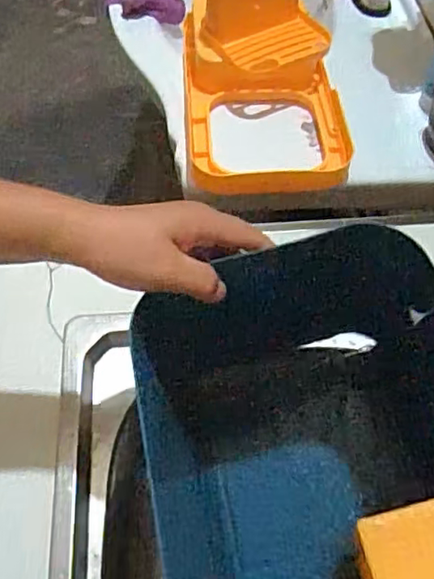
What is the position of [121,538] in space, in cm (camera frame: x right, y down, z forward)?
(-7.7, 19.3, 52.2)

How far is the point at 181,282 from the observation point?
365mm

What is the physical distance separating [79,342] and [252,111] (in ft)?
1.265

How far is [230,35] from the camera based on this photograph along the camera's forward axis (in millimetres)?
744

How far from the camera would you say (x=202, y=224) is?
0.375 metres

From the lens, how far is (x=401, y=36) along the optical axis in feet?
2.671

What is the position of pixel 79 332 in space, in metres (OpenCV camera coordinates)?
(-0.132, 0.034, 0.581)

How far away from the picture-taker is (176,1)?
86.6 centimetres

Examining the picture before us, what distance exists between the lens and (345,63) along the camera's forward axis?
84.0 cm

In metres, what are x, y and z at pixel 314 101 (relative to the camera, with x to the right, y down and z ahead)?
(0.133, -0.261, 0.767)

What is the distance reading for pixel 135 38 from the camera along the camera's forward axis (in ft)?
2.876

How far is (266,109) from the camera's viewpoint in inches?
30.02

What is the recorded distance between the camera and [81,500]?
0.527 metres

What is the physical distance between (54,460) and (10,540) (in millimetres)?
64
